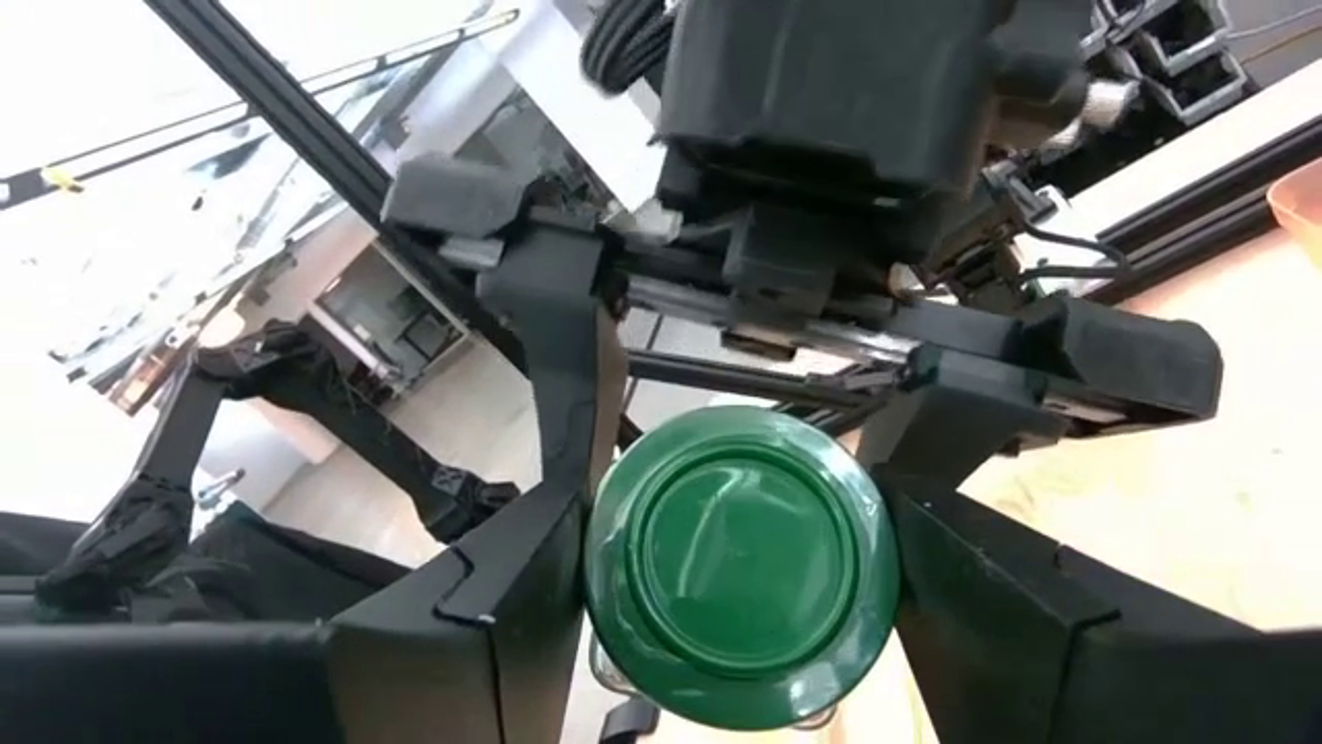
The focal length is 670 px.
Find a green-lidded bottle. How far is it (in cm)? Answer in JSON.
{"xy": [740, 561], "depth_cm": 9.0}
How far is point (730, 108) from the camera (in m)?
0.103
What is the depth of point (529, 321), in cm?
14.7
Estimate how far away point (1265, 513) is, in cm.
32.8
